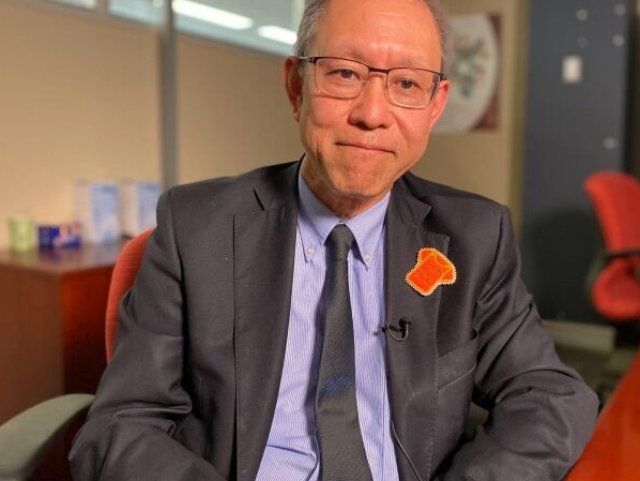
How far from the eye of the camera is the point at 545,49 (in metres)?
3.58

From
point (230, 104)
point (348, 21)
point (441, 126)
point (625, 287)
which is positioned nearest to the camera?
point (348, 21)

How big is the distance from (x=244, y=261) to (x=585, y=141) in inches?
123

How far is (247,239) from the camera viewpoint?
1021 millimetres

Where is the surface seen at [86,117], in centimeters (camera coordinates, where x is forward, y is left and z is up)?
(260, 102, 54)

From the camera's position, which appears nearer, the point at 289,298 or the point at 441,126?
the point at 289,298

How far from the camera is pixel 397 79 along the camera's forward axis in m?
0.94

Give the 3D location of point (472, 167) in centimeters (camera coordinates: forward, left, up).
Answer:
(423, -108, 52)

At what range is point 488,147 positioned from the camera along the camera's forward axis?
4.16 meters

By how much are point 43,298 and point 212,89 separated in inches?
63.7

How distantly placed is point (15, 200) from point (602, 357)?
2.94 metres

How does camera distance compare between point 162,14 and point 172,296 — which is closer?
point 172,296

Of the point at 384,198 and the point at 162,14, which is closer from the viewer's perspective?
the point at 384,198

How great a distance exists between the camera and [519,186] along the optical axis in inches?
161

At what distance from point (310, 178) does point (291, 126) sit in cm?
23

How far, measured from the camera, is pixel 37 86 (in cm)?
241

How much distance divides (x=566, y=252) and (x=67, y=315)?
2930mm

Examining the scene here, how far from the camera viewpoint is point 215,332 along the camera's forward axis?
96 cm

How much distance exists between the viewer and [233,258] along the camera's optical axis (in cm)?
101

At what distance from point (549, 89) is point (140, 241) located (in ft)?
10.4

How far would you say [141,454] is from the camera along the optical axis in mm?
890

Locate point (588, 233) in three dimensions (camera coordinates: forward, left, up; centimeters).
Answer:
(362, -162, 5)

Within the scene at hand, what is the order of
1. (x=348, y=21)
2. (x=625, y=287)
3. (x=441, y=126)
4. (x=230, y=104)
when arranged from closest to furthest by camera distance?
(x=348, y=21), (x=625, y=287), (x=230, y=104), (x=441, y=126)
